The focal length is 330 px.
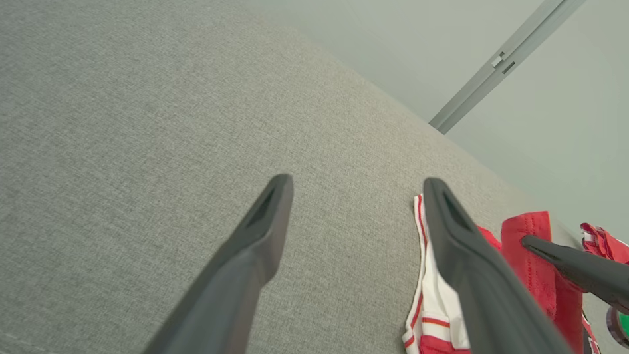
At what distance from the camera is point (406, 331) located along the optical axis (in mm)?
233

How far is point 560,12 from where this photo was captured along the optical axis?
2.077ft

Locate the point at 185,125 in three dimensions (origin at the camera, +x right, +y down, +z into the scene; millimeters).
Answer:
(-93, -38, 247)

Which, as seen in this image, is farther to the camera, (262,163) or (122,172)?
(262,163)

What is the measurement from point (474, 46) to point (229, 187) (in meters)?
0.707

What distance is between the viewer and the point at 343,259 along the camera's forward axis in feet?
0.794

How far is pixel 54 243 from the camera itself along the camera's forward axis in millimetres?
171

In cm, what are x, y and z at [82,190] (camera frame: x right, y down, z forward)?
(-12.8, 0.7, 19.0)

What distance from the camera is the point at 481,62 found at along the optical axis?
2.376ft

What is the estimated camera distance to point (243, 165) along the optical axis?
25.0 cm

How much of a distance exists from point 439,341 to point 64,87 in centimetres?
30.5

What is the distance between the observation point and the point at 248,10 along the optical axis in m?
0.425

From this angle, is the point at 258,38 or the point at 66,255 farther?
the point at 258,38

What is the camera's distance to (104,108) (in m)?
0.224

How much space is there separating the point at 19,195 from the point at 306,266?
163 mm

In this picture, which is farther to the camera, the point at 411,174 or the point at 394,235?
the point at 411,174

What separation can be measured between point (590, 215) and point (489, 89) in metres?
0.547

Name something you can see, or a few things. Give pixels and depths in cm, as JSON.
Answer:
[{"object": "garment", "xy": [437, 340], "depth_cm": 22.4}]
